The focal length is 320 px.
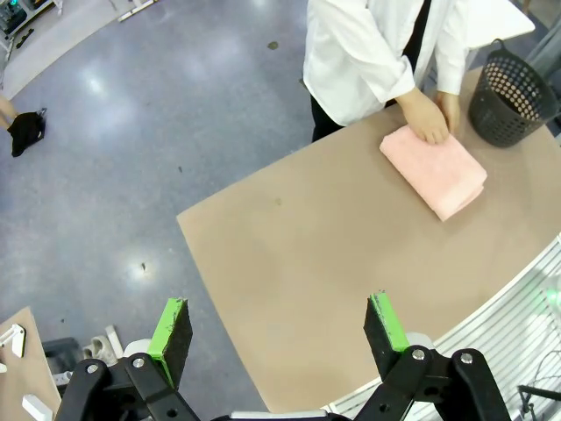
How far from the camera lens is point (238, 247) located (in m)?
0.778

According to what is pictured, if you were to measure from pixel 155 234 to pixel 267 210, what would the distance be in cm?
119.4

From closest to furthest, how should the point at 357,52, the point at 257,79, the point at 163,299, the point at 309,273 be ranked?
the point at 357,52 < the point at 309,273 < the point at 163,299 < the point at 257,79

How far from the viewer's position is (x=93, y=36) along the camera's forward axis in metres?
2.461

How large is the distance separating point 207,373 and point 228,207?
1146mm

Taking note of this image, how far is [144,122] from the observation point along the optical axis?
2.009m

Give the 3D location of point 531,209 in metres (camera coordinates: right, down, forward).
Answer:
(0.733, -0.019, 0.720)

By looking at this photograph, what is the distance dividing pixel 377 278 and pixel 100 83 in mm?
2606

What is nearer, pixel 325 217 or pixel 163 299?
pixel 325 217

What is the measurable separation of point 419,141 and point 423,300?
398 mm

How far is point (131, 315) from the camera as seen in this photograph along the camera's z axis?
1.640 m

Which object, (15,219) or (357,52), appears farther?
(15,219)

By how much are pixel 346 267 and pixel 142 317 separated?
1.375 metres

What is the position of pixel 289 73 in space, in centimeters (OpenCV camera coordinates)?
(6.7, -95.6, 199.5)

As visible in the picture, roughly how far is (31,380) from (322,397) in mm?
1115

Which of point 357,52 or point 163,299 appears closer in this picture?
point 357,52

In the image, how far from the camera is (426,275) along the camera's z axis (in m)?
0.710

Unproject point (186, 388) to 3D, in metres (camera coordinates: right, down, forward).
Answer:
(-0.509, 0.944, 1.507)

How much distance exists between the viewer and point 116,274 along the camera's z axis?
67.55 inches

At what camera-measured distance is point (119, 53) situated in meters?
2.298

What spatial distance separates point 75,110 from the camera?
2.157m

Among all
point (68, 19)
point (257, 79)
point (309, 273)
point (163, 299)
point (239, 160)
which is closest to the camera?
point (309, 273)

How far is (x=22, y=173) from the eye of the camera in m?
2.057
